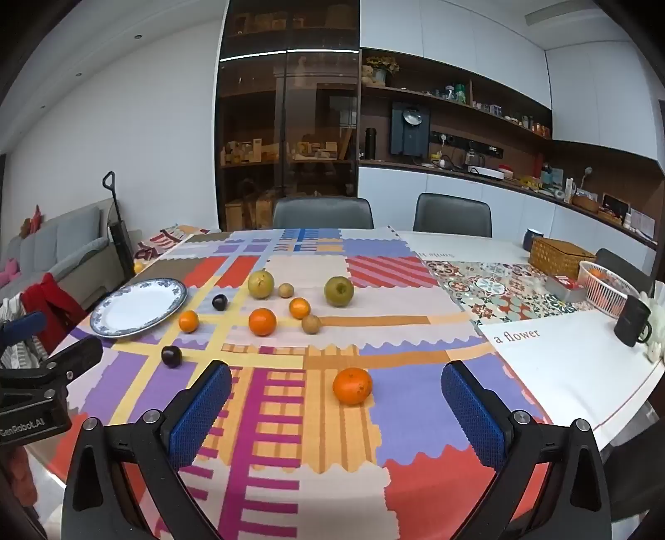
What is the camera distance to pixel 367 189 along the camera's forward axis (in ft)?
4.209

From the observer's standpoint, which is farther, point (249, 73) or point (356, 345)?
point (249, 73)

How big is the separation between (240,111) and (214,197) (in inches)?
22.89

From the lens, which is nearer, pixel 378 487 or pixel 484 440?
pixel 484 440

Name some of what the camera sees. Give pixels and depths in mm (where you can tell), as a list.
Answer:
- orange (352, 385): 238 mm
- black mug (632, 321)
- white mesh basket (603, 291)
- dark plum (171, 356): 265 mm
- wicker box (559, 256)

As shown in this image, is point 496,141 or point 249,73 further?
point 496,141

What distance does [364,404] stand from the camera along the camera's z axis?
24.9 centimetres

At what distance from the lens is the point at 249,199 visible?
148.5 centimetres

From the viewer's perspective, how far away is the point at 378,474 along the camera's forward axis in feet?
0.573

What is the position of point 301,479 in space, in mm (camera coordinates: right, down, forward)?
(-30, 164, 171)

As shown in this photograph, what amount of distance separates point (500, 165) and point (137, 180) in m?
2.849

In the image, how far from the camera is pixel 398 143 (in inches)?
58.23

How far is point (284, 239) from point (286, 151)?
2.657 ft

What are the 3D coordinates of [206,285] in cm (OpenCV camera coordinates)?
(-26.3, -0.1, 47.3)

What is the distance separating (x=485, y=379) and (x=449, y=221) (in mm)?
895

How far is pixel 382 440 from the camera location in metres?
0.208

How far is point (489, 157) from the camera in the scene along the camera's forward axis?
5.046 feet

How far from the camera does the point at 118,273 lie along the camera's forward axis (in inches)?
65.12
